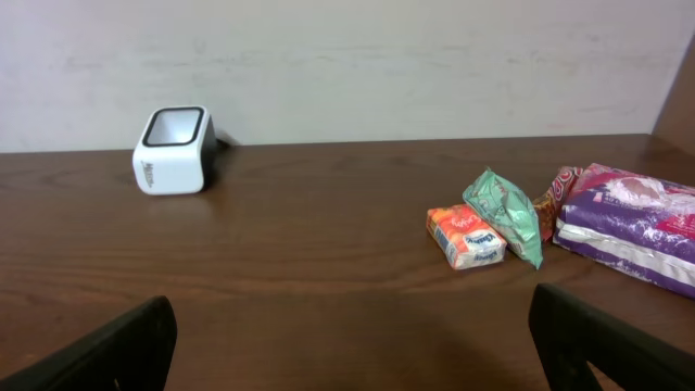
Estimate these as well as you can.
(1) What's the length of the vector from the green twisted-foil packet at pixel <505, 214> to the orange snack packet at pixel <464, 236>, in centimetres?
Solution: ~4.6 cm.
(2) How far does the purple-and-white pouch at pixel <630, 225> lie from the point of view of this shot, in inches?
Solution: ~12.4 in.
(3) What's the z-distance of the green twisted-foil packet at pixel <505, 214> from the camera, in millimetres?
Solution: ~346 mm.
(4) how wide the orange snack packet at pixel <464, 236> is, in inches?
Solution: ~2.1 in.
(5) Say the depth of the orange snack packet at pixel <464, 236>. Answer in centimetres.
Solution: ~34.9 cm.
